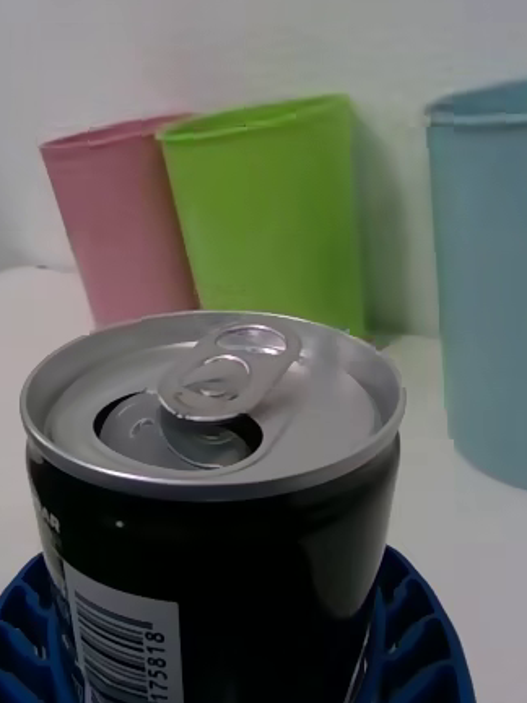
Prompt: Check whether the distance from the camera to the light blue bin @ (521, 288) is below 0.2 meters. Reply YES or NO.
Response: NO.

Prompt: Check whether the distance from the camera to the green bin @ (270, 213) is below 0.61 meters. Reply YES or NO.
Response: YES.

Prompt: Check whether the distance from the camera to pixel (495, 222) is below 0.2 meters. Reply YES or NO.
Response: NO.

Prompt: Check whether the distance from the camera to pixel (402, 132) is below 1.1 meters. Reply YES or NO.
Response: YES.

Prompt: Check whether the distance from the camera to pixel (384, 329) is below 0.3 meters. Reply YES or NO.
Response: NO.

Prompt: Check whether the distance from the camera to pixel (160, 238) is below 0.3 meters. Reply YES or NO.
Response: NO.

